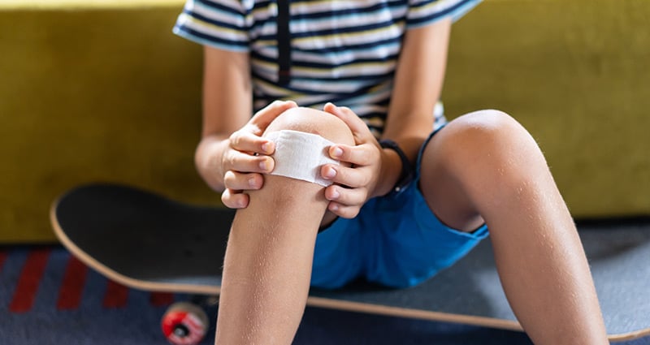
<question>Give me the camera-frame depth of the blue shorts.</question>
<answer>Around 105 cm</answer>
